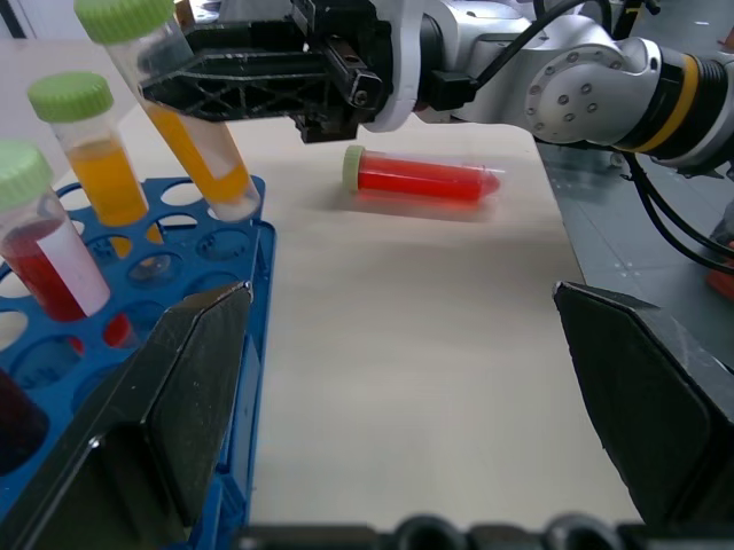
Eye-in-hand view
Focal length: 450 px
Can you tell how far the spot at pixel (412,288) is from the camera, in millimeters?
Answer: 272 mm.
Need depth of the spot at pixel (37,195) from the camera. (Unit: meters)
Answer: 0.164 m.
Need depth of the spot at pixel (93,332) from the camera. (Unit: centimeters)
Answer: 19.3 cm.
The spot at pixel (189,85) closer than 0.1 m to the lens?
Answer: No.
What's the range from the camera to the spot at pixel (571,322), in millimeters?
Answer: 94 mm.
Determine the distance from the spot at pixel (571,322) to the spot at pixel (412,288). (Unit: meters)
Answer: 0.179 m.
